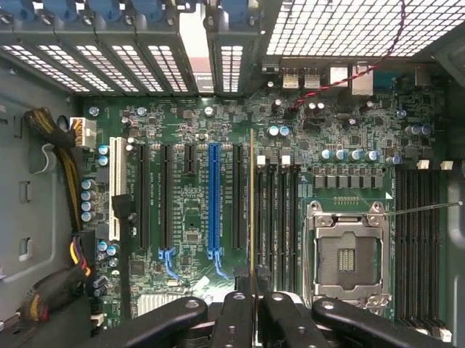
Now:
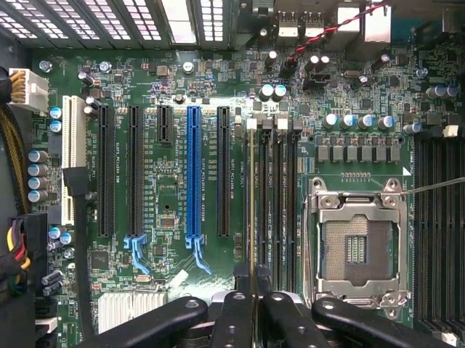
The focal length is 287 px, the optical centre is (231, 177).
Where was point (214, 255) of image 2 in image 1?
[230, 264]
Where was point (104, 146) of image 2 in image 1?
[142, 176]
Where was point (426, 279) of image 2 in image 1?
[404, 284]
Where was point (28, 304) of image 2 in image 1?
[85, 303]
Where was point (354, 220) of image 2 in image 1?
[345, 236]
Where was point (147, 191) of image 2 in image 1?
[175, 212]
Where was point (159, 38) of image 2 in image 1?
[186, 89]
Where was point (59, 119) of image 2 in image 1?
[106, 155]
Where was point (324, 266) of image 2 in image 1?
[320, 273]
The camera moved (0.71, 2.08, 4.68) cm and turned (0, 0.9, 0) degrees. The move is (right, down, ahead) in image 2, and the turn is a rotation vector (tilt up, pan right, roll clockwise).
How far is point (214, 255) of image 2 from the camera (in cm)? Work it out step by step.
Same point in image 1: (230, 264)
Lens distortion: small
With the camera's turn undone = (230, 264) rotated by (0, -0.9, 0) degrees = (225, 264)
Disparity in x = 225 - 214 = 11 px
Pixels from centre = 225 - 231 = -6 px
Depth = (focal length * move right - pixels from centre * move ahead) / disparity = (287 * 0.71 - (-6) * 4.68) / 11 = (203.77 - (-28.08)) / 11 = 231.85 / 11 = 21.1 cm
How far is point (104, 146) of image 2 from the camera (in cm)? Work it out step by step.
Same point in image 1: (142, 176)
Lens distortion: small
With the camera's turn undone = (142, 176) rotated by (0, -0.9, 0) degrees = (137, 176)
Disparity in x = 137 - 104 = 33 px
Pixels from centre = 137 - 231 = -94 px
Depth = (focal length * move right - pixels from centre * move ahead) / disparity = (287 * 0.71 - (-94) * 4.68) / 33 = (203.77 - (-439.92)) / 33 = 643.69 / 33 = 19.5 cm
